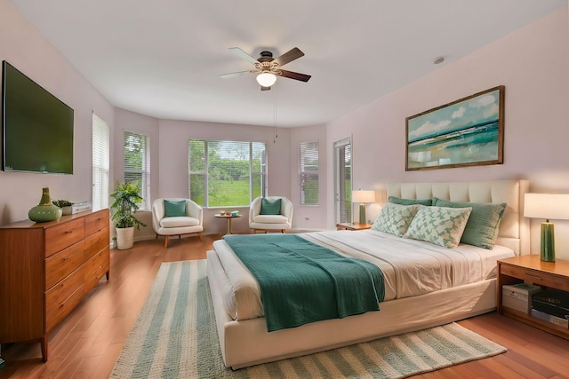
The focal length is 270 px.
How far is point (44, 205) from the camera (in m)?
2.121
